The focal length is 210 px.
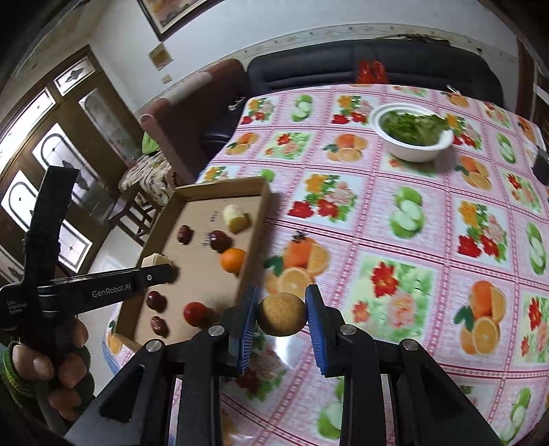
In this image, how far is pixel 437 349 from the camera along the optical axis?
5.87 inches

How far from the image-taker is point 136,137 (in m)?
2.416

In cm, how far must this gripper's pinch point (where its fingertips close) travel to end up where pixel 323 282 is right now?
12.0

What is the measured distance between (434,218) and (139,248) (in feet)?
7.317

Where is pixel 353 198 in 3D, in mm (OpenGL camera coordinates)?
(105, 53, -287)

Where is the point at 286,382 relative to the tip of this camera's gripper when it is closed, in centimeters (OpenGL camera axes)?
(0.5, -11.7, -5.5)

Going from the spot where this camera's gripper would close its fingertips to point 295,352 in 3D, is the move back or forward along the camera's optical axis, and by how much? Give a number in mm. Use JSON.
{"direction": "forward", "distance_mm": 72}

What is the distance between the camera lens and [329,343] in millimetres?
74

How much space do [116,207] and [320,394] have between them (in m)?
1.968

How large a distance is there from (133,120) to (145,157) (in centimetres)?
99.1

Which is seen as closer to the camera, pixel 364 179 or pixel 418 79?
pixel 364 179

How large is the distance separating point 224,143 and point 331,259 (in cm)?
122.5

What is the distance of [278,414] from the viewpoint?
6.44 inches

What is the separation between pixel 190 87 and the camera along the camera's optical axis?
1073mm

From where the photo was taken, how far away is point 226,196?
1.219 ft

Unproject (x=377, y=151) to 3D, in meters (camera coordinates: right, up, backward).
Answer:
(0.172, 0.150, -0.325)

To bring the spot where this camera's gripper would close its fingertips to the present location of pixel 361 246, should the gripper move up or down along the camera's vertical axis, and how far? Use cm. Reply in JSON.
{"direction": "up", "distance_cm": 2.3}

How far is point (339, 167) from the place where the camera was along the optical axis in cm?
32.8

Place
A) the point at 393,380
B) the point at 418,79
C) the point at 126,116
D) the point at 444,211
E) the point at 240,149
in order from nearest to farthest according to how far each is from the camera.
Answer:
the point at 393,380, the point at 444,211, the point at 240,149, the point at 418,79, the point at 126,116

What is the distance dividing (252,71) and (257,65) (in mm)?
63

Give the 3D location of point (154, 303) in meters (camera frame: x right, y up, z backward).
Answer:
(-0.188, -0.101, -0.265)

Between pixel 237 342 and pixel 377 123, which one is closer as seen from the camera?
pixel 237 342

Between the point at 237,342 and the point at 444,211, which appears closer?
the point at 237,342

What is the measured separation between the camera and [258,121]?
0.478m

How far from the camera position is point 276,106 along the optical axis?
18.12 inches

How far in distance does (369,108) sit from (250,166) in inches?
11.34

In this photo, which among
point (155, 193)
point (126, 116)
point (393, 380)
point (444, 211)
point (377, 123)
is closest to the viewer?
point (393, 380)
